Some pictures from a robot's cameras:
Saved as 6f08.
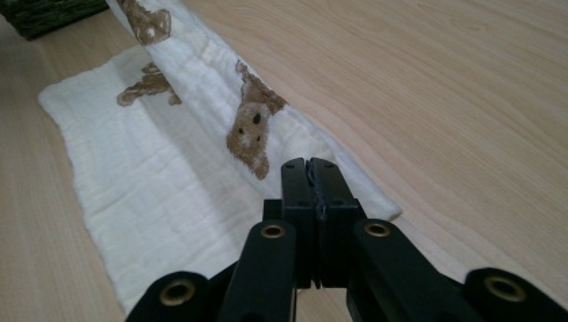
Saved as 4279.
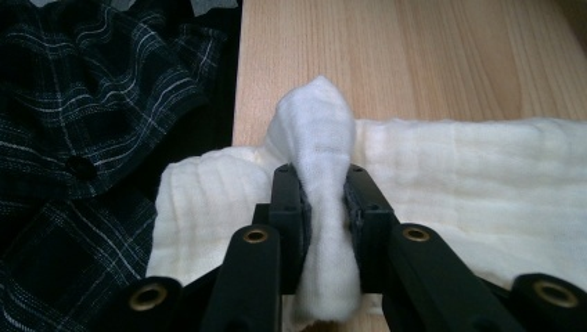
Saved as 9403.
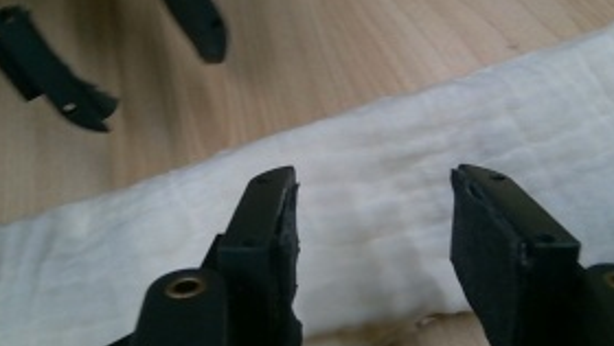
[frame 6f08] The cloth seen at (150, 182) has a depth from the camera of 20.7 centimetres.
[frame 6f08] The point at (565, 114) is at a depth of 21.7 centimetres.
